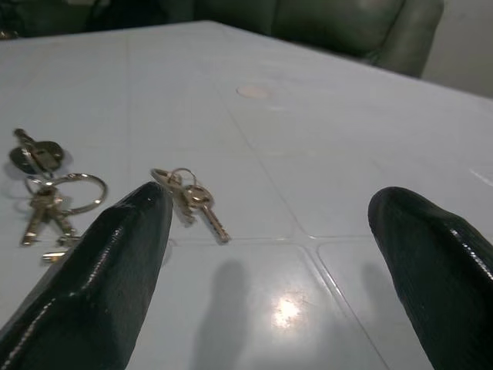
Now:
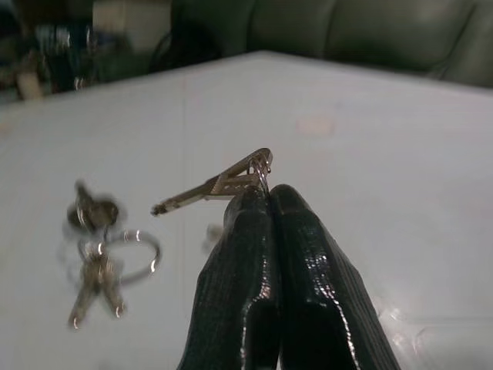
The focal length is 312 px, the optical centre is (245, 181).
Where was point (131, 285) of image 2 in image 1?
[80, 216]
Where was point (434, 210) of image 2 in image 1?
[344, 167]
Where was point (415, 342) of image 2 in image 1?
[314, 254]
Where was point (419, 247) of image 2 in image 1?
[328, 192]
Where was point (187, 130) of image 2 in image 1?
[131, 89]
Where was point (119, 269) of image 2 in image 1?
[68, 203]
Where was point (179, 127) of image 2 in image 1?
[123, 86]
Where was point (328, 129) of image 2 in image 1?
[266, 98]
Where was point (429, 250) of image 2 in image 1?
[335, 195]
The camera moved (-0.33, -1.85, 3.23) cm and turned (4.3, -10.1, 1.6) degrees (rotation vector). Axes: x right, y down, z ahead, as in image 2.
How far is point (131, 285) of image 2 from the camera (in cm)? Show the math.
Match in image 1: (80, 216)
Lens distortion: small
Without the rotation = (80, 216) rotated by (-4.3, 10.1, -1.6) degrees = (145, 240)
Disparity in y = 240 - 285 = -45 px
Pixels from centre = 240 - 181 = 59 px
Depth = (focal length * move down - pixels from centre * move ahead) / disparity = (312 * (-1.85) - 59 * 3.23) / (-45) = (-577.2 - 190.57) / (-45) = -767.77 / (-45) = 17.1 cm
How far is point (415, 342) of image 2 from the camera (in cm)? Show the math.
Match in image 1: (314, 254)
Lens distortion: small
Without the rotation = (314, 254) rotated by (-4.3, 10.1, -1.6) degrees = (379, 281)
Disparity in y = 281 - 342 = -61 px
Pixels from centre = 281 - 181 = 100 px
Depth = (focal length * move down - pixels from centre * move ahead) / disparity = (312 * (-1.85) - 100 * 3.23) / (-61) = (-577.2 - 323) / (-61) = -900.2 / (-61) = 14.8 cm
